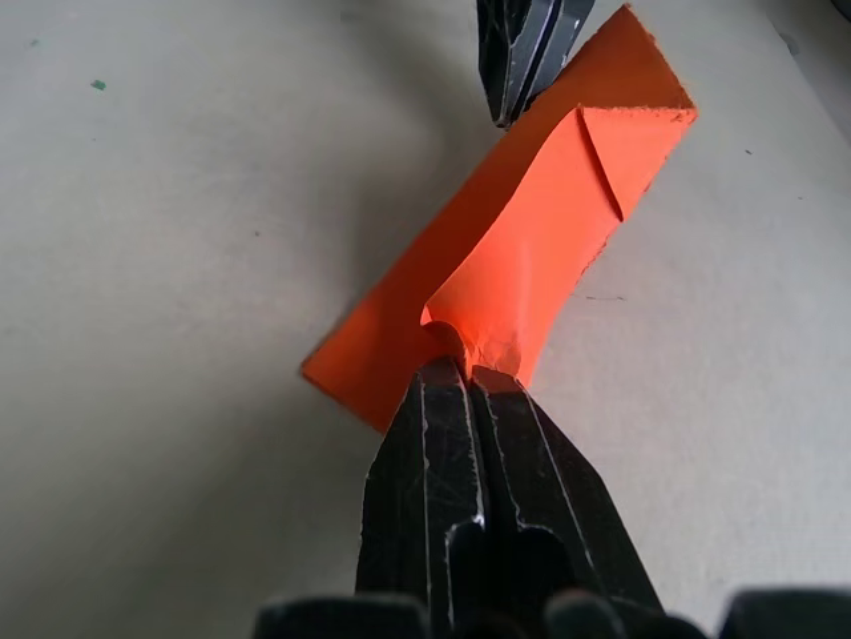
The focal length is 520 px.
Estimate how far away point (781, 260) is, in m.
0.19
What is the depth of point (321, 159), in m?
0.13
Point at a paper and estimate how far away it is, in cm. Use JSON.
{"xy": [476, 292], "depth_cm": 10.5}
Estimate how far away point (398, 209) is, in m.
0.13
